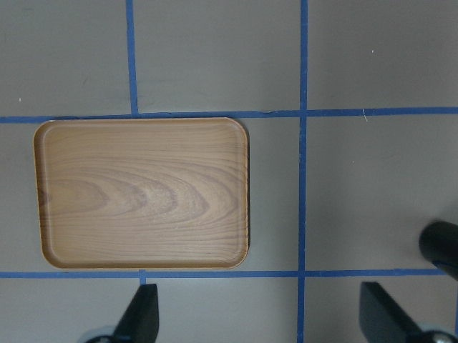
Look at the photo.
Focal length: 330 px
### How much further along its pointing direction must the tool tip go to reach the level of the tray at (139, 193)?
33.6 cm

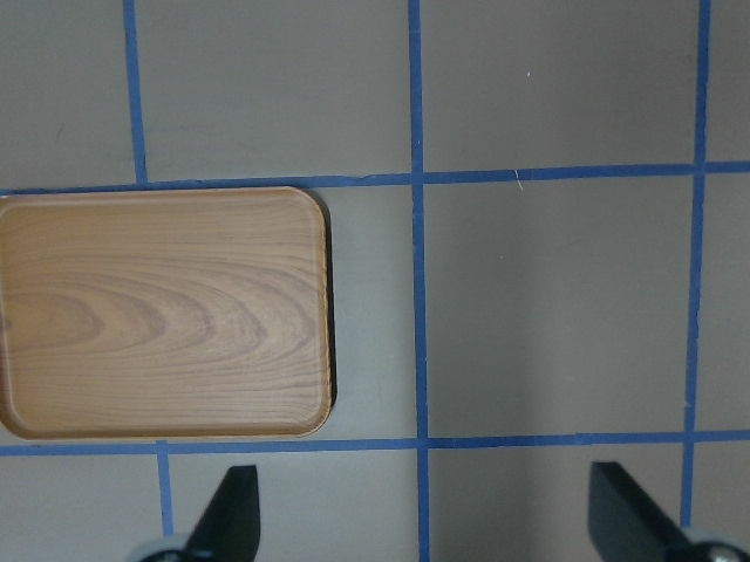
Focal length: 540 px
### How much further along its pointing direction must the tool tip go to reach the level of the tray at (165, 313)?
33.4 cm

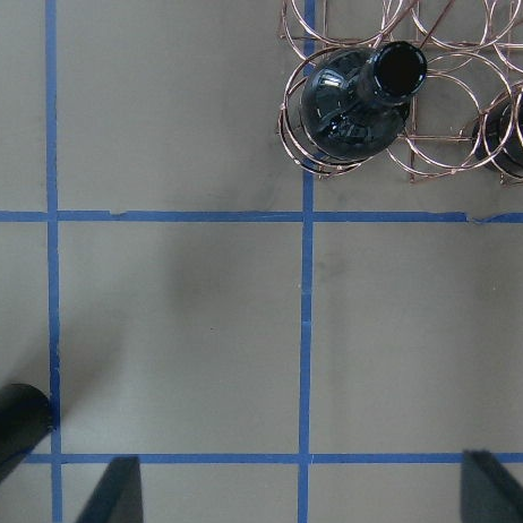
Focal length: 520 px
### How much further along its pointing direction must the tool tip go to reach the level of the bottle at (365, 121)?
17.2 cm

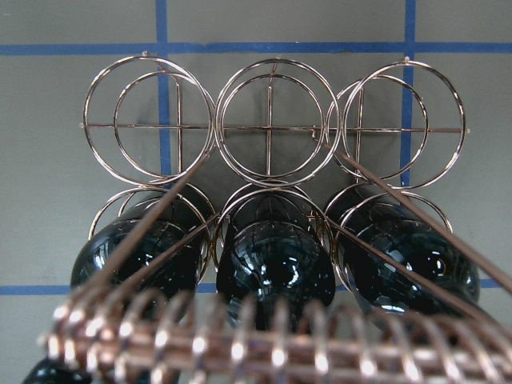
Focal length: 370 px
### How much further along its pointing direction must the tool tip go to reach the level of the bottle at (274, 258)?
4.8 cm

